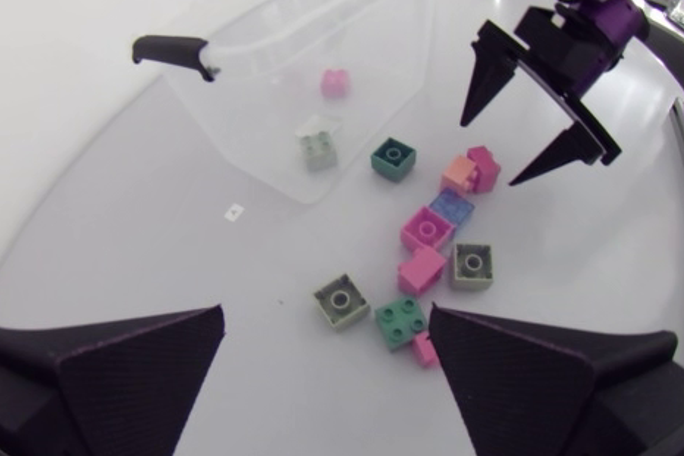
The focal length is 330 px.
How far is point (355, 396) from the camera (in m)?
0.219
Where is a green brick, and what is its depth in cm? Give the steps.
Position in the image: (399, 317)
Edges: (381, 332), (422, 311)
Span in the image = sqrt((422 - 381)^2 + (332 - 311)^2) = 46 px
Actual span ≈ 3.3 cm
Distance from the camera = focal length * actual span / span in the image = 330 * 3.3 / 46 = 23.7 cm
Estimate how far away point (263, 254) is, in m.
0.293
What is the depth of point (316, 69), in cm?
20.0
